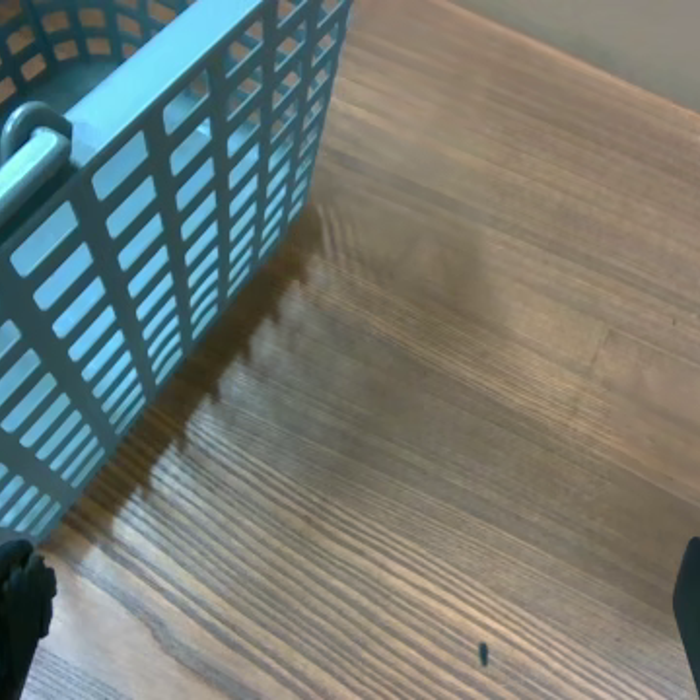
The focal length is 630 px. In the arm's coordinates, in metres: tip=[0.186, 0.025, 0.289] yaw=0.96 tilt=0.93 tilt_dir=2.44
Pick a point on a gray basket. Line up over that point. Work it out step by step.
Gray basket: at (72, 255)
Spot straight below the gripper: (297, 643)
Gap right in the picture ≈ -0.088 m
Gap up in the picture ≈ 0.112 m
Picture right, in the arm's axes = (cos(yaw), sin(yaw)) = (cos(0.96), sin(0.96)) = (0.574, 0.819)
Picture up, in the arm's axes = (-sin(yaw), cos(yaw)) = (-0.819, 0.574)
Move = gap right × picture right + gap up × picture up = -0.088 × (0.574, 0.819) + 0.112 × (-0.819, 0.574) = (-0.142, -0.008) m
Target = tip + move = (0.186, 0.025) + (-0.142, -0.008) = (0.044, 0.017) m
Distance to move = √((-0.142)² + (-0.008)²) = 0.142 m
Lined up before the move (within 0.02 m)? 0.142 ≥ 0.02, so no
